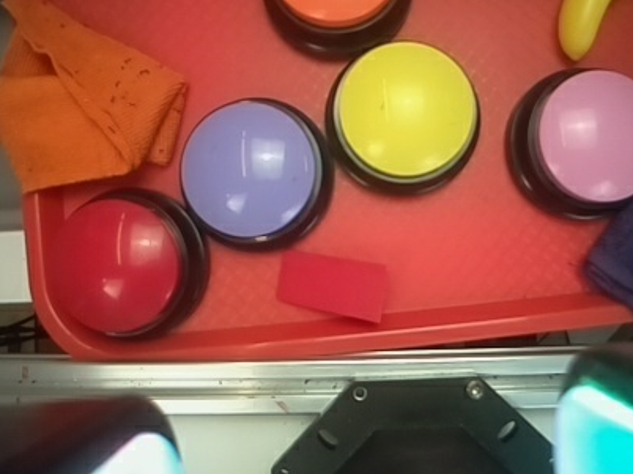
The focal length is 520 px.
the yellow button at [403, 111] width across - 79 mm.
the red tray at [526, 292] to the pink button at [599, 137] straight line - 94 mm.
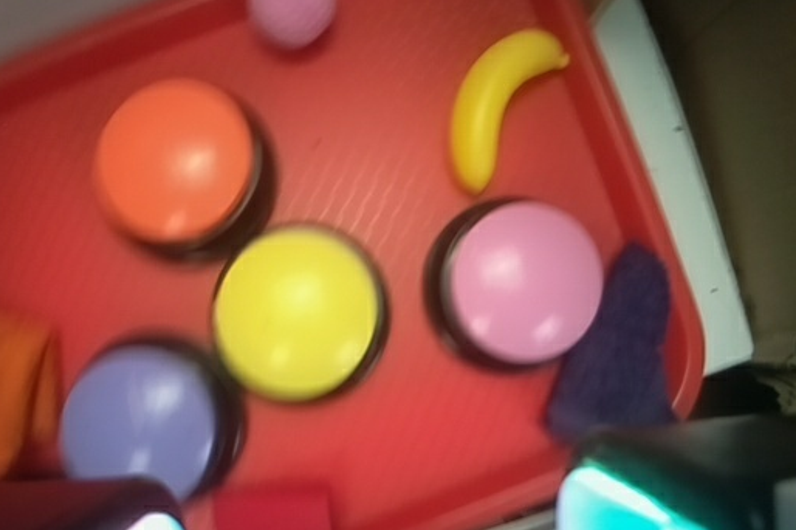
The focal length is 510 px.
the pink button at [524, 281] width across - 76 mm.
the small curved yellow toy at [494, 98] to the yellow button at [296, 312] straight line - 142 mm.
